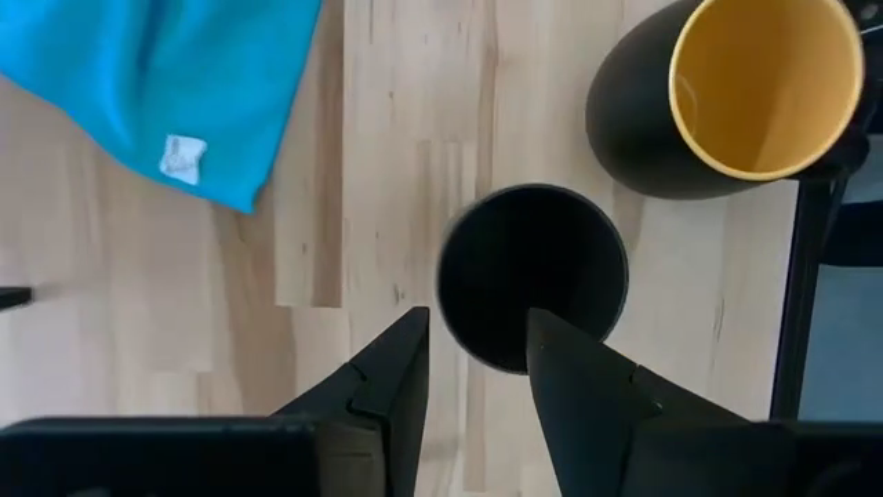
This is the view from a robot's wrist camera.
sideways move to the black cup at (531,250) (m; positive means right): 0.035
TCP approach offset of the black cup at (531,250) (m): 0.121
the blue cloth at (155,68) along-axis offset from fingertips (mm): 201
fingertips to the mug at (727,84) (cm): 23.5
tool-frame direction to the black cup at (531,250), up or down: down
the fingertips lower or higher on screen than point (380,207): lower
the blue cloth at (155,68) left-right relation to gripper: left
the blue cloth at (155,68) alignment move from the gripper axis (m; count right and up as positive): -0.191, 0.069
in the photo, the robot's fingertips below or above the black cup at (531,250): below
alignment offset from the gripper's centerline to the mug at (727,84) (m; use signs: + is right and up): 0.149, 0.059
